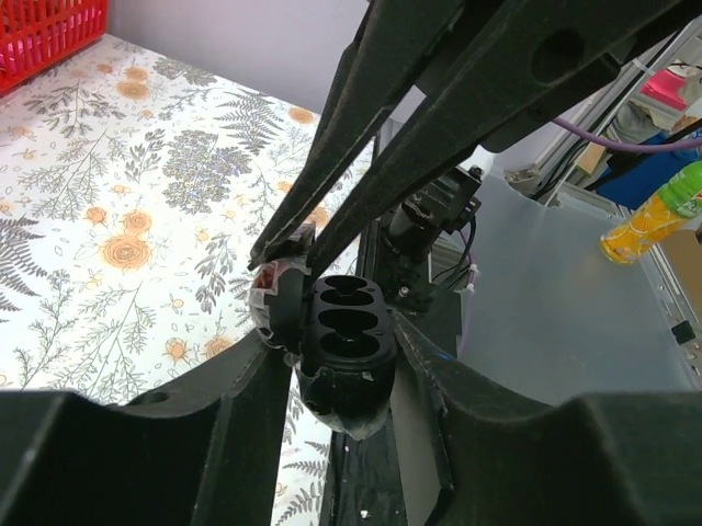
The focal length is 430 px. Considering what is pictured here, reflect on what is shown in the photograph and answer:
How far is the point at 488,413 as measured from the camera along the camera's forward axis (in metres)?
0.07

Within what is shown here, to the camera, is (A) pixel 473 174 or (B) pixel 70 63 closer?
(A) pixel 473 174

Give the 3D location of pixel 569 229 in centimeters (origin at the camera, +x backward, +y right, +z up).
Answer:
(-73.9, 39.3, 6.5)

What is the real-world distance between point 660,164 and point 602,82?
2.25 meters

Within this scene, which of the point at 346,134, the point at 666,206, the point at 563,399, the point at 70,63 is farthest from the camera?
the point at 666,206

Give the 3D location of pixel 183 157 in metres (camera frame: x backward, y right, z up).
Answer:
(-0.529, -0.196, 0.136)

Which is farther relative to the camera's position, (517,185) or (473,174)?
(517,185)

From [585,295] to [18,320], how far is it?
0.69 m

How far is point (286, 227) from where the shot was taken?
0.347 ft

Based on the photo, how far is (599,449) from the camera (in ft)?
0.11

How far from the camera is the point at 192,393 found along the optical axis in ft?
0.25

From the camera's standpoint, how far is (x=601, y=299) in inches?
25.35

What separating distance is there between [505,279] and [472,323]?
0.11m

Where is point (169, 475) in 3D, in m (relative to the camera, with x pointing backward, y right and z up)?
(-0.053, -0.022, -0.026)

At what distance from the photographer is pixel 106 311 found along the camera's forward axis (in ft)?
1.24

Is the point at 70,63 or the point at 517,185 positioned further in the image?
the point at 517,185

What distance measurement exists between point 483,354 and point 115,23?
0.73m

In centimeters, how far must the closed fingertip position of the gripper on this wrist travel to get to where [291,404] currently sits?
25.9

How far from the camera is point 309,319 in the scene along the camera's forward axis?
0.372 feet

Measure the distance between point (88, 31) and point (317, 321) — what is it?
66.8cm

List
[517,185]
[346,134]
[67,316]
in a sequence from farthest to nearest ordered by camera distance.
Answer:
[517,185] > [67,316] > [346,134]

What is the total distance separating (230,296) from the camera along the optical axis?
43.1 cm

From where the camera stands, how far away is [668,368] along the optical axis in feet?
1.96

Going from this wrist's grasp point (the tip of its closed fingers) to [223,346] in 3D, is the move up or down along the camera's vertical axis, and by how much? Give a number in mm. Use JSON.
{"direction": "down", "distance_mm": 55}

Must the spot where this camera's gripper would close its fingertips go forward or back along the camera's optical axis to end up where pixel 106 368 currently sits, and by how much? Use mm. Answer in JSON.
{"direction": "forward", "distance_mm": 200}

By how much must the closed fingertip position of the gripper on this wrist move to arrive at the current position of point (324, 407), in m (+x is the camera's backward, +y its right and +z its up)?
(0.050, -0.003, -0.014)

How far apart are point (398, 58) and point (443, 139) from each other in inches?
0.74
